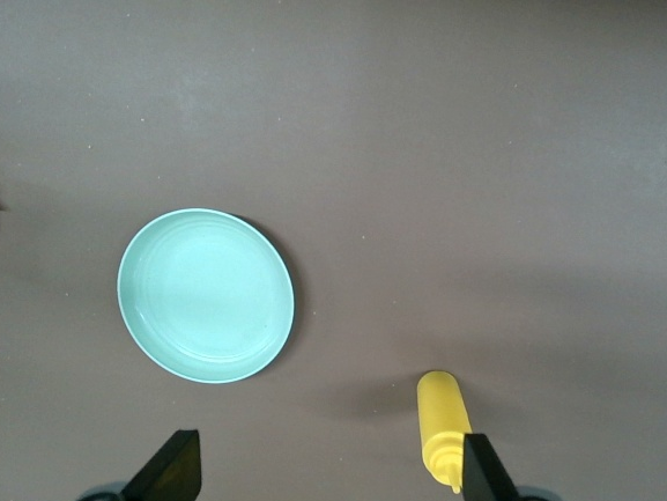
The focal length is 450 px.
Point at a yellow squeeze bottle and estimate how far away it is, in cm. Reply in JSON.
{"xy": [443, 413], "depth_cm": 39.4}
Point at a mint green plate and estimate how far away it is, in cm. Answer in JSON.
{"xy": [206, 300], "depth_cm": 50.8}
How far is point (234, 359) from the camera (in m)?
0.52
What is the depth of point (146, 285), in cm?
50.3
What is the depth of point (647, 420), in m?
0.51
